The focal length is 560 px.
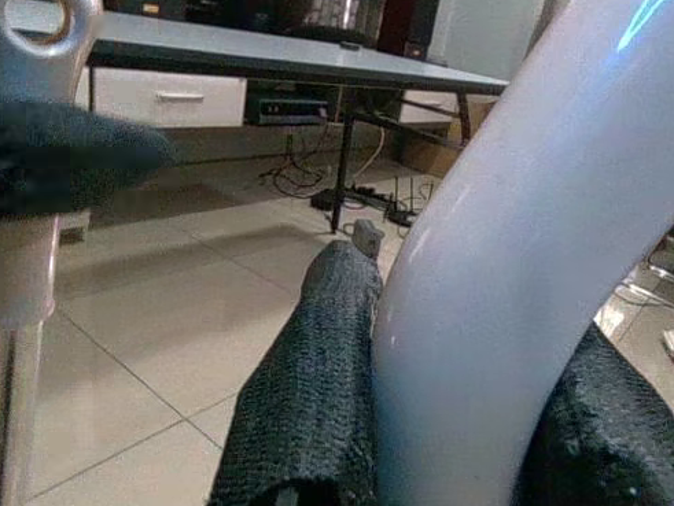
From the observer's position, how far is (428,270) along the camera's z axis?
0.063 meters

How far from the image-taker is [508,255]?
5.9cm

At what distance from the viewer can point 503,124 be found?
0.063m

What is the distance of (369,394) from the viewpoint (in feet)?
0.210

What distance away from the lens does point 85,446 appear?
90.2 centimetres

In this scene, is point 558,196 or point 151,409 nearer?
point 558,196

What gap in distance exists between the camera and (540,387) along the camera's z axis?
60 millimetres

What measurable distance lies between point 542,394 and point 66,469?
95.7 cm

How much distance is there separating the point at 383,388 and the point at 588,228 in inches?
1.16

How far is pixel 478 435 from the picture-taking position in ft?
0.201

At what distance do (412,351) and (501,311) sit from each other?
0.011m

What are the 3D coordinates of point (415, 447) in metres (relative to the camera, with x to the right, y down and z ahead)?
(0.009, 0.022, 0.064)

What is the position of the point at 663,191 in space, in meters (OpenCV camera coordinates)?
(0.036, -0.007, 0.057)

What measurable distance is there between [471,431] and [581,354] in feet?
0.056

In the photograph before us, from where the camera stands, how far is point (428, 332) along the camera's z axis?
62 millimetres

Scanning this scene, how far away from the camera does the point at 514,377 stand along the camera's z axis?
0.060 m

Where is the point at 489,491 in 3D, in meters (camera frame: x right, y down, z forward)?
(0.017, 0.027, 0.063)

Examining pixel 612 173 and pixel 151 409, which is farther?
pixel 151 409

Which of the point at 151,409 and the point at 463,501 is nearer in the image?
the point at 463,501

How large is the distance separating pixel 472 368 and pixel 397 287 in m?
0.013
